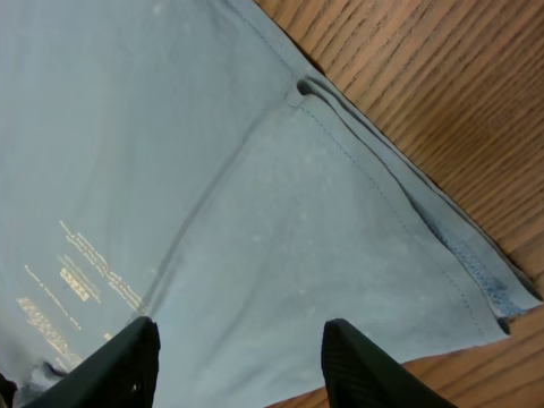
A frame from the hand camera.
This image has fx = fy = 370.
1. Given the spot at [287, 268] and the spot at [343, 380], return the one farther from the camera. Use a full sentence.
Comparing the spot at [343, 380] and the spot at [287, 268], the more distant object is the spot at [287, 268].
2. Work out whether the spot at [472, 304] or the spot at [495, 92] is the more distant one. Use a full sentence.
Of the spot at [472, 304] and the spot at [495, 92], the one sitting further away is the spot at [472, 304].
3. What's the distance to the spot at [239, 18] from the camera position? Use a full sentence.
Along the camera's viewing axis, the spot at [239, 18] is 18.1 centimeters out.
4. the depth at the spot at [6, 102]? Tell me briefly.
The depth of the spot at [6, 102] is 29.4 centimeters.
